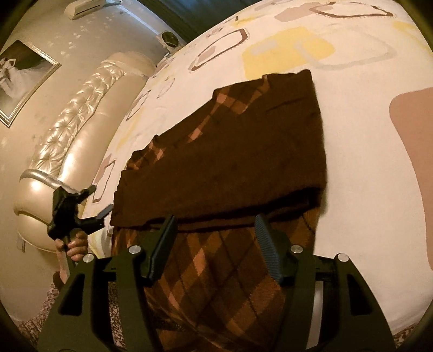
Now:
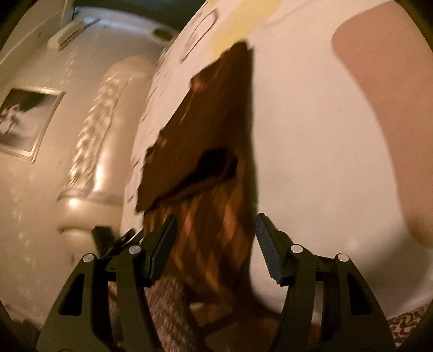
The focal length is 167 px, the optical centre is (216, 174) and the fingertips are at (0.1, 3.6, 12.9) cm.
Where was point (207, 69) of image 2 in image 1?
[241, 86]
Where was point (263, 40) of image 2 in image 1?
[321, 80]
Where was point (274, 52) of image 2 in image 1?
[336, 97]
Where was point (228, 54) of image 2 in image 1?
[286, 78]
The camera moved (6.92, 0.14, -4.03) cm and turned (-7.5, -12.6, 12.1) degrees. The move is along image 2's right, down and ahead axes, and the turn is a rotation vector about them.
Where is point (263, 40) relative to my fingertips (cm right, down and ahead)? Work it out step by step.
Match in image 1: (321, 80)
Lens distortion: too large to triangulate
Depth by eye ≈ 15.0 cm
Right of the camera ≈ 5.9 cm
Down from the camera ≈ -16.5 cm
Offset = (right, down, depth) − fingertips = (5.9, -16.5, 15.0) − (0.1, 3.6, 12.9) = (5.8, -20.1, 2.1) cm
Would the fingertips close on that exact spot? no
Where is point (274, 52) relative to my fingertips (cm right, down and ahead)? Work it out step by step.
Match in image 1: (336, 97)
Lens distortion: too large to triangulate
Depth by eye ≈ 13.2 cm
Right of the camera ≈ 6.1 cm
Down from the camera ≈ -12.7 cm
Offset = (right, down, depth) − fingertips = (6.1, -12.7, 13.2) − (0.1, 3.6, 12.9) = (6.0, -16.3, 0.3) cm
Would the fingertips close on that exact spot? no
